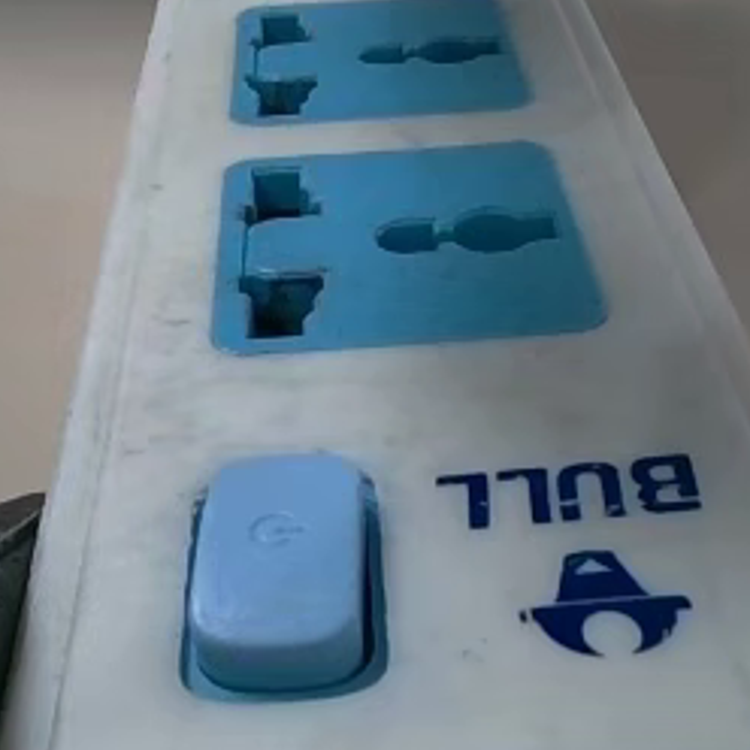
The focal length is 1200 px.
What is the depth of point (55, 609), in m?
0.072
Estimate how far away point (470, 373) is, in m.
0.086
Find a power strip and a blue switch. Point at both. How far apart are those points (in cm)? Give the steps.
Power strip: pixel (467, 700), depth ≈ 6.7 cm
Blue switch: pixel (285, 539), depth ≈ 7.1 cm
Offset in the image plane ≈ 1.3 cm
Depth offset = 7.1 - 6.7 = 0.4 cm
Distance = sqrt(offset in the image plane^2 + depth offset^2) = sqrt(1.3^2 + 0.4^2) = 1.4 cm
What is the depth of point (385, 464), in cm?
7.9
